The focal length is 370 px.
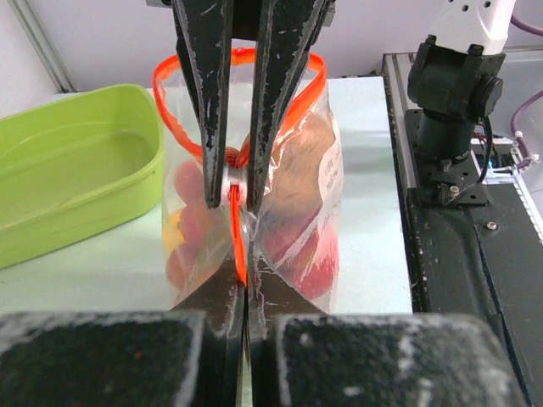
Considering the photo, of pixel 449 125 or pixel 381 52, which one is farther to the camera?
pixel 381 52

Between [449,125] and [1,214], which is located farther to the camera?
[1,214]

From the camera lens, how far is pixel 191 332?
34 mm

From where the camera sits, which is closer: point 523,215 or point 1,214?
point 523,215

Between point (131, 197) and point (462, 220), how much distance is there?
0.382 metres

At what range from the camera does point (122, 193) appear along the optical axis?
1.380ft

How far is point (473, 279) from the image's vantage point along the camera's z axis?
1.185ft

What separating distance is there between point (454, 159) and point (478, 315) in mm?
203

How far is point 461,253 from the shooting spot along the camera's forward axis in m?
0.384

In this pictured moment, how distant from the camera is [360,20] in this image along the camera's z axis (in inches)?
26.65

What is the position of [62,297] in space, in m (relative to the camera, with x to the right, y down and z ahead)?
(-0.237, 0.106, 0.398)

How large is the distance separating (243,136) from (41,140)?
1.969ft

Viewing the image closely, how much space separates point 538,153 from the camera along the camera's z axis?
0.475 metres

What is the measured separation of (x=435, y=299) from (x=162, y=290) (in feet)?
0.909

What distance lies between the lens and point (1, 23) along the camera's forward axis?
68.4cm

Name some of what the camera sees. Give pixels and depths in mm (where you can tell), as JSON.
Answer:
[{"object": "clear bag", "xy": [321, 127]}, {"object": "white slider", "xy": [232, 180], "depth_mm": 128}]

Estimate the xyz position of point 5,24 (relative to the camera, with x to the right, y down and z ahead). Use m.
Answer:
(-0.531, -0.359, 0.695)

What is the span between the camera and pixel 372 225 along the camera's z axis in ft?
1.399
